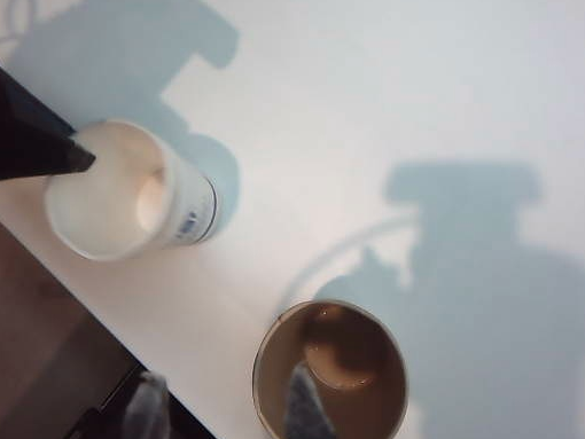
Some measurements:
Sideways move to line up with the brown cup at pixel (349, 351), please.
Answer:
right 5.0cm
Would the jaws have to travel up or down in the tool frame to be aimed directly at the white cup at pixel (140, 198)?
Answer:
down
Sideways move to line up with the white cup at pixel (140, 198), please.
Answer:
left 9.3cm
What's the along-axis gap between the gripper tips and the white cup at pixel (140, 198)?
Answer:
24.0cm
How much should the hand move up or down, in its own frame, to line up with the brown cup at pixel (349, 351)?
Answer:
down 18.5cm
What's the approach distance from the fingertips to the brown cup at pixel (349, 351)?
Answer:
16.1cm
